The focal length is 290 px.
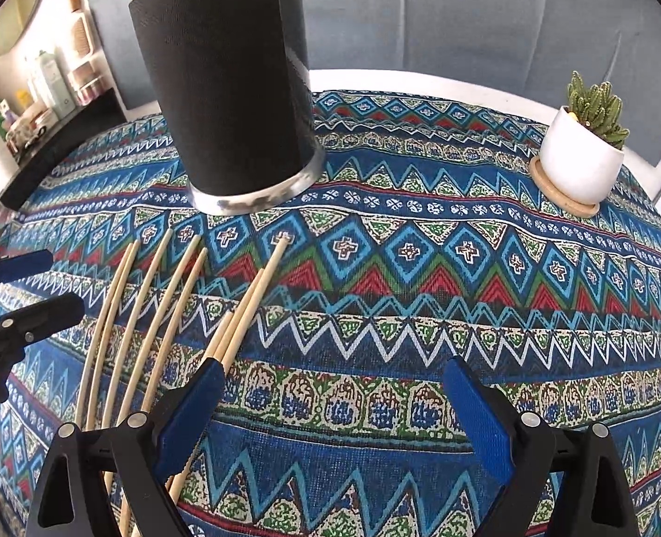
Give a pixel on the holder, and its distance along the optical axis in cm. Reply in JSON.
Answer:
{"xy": [233, 88], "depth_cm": 12.8}

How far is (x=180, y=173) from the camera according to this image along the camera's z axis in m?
0.230

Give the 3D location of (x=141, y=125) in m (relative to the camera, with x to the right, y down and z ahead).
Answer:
(-0.296, -0.228, 0.337)

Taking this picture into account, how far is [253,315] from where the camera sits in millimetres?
142

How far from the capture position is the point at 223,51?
0.354ft

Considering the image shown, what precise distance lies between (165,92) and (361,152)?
0.157 meters

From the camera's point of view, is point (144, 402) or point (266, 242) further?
point (266, 242)

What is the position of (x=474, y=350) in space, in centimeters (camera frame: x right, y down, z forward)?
(7.1, 3.9, 12.4)

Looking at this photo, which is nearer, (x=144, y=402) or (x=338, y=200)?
(x=144, y=402)

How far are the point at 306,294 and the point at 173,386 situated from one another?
0.285 ft

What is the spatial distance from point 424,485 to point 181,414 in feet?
0.326

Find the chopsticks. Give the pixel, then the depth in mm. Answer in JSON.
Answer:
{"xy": [159, 316], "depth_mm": 142}

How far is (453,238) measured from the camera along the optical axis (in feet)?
0.536

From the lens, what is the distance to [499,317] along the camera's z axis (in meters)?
0.134

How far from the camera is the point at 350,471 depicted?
97 mm

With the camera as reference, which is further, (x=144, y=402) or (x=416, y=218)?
(x=416, y=218)

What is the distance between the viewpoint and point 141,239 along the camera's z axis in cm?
18.4

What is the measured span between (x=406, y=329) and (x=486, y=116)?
11.28 inches

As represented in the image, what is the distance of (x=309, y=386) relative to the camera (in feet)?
0.396
